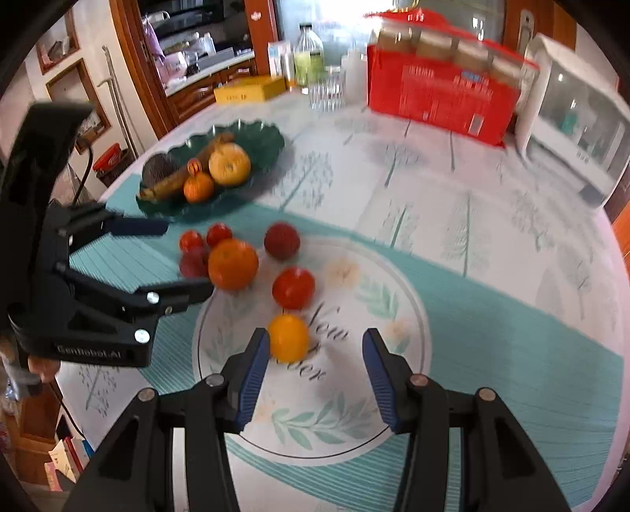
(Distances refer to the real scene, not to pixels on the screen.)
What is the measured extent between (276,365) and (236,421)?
4.56 inches

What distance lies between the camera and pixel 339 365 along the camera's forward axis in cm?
17.5

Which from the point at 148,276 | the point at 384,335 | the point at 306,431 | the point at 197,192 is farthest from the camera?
the point at 197,192

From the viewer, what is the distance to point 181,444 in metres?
0.142

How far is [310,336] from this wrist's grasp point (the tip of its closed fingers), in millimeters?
62

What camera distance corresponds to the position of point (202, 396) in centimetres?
6.8

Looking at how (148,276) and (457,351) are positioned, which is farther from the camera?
(148,276)

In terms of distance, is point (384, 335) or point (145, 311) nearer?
point (145, 311)

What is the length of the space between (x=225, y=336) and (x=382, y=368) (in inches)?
5.86

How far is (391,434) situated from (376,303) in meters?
0.109

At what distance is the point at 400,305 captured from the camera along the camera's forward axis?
19.6 cm

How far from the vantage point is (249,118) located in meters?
0.421

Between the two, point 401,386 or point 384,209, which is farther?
point 384,209

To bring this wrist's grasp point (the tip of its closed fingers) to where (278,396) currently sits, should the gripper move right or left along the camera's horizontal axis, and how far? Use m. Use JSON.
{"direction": "left", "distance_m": 0.029}

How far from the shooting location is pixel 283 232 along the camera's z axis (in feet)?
0.695

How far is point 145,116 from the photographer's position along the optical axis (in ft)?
2.924

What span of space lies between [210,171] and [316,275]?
19.1 cm

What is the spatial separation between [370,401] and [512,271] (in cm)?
20.5

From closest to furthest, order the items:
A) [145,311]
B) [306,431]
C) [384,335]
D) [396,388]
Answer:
1. [396,388]
2. [145,311]
3. [306,431]
4. [384,335]

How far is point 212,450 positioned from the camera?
47 mm

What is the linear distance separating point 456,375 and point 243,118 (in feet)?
1.849

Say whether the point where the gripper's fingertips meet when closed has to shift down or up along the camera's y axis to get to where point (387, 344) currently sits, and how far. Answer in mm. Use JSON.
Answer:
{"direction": "down", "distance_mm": 22}

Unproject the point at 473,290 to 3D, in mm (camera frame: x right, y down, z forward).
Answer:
(152, 19, 196)

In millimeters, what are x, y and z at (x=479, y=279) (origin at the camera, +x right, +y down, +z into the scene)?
(163, 9, 200)

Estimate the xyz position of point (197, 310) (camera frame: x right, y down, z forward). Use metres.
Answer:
(-0.113, 0.037, 0.207)

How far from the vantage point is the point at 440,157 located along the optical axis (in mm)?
307

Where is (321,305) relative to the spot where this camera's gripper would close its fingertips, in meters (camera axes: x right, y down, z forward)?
(0.004, -0.007, 0.072)
